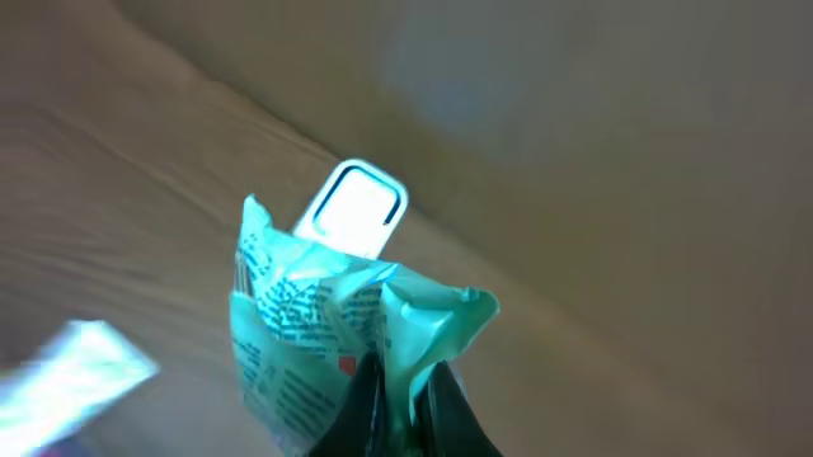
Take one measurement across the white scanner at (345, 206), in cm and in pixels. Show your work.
Real size ≈ 9.2 cm
Edges: (319, 190), (391, 235)
Size in the image = √((391 - 319)² + (235 - 190)²) = 85 px
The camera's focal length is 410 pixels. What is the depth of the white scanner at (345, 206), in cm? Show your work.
Distance from the camera = focal length · real size / size in the image = 410 · 9.2 / 85 = 44.4 cm
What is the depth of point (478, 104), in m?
0.421
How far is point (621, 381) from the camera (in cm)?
53.3
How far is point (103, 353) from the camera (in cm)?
36.3
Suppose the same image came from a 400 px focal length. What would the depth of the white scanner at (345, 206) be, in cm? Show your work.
Distance from the camera = focal length · real size / size in the image = 400 · 9.2 / 85 = 43.3 cm
